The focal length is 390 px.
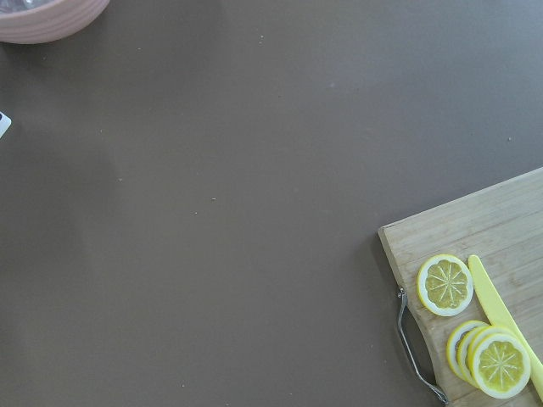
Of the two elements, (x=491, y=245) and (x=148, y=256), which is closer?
(x=148, y=256)

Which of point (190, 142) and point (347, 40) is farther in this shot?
point (347, 40)

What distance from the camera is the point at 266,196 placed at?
0.396 meters

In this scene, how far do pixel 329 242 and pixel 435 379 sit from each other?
0.168m

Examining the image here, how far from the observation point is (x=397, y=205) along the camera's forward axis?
1.353ft

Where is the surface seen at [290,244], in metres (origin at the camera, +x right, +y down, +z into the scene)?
(0.019, 0.038, 0.391)

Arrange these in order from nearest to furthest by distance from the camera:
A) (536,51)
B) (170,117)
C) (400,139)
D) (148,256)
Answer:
(148,256) < (170,117) < (400,139) < (536,51)

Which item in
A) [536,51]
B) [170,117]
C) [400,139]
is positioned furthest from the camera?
[536,51]

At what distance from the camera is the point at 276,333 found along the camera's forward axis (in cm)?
37.5

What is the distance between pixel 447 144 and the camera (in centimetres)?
43.2

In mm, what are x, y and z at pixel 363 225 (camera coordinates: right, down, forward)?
(94, 20, 404)

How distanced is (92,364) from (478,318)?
0.363 meters

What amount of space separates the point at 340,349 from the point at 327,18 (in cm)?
35.3

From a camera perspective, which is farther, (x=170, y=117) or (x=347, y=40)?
(x=347, y=40)

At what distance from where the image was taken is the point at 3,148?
0.371m

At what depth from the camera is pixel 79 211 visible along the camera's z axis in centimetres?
37.1

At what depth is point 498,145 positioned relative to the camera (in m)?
0.441

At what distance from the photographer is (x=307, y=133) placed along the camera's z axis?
16.26 inches

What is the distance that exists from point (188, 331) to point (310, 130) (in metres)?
0.233

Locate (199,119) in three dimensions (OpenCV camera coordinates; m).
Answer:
(-0.073, -0.087, 0.400)

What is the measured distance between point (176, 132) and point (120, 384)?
24.0cm

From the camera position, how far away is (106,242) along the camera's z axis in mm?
369

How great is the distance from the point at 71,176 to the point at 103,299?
120mm
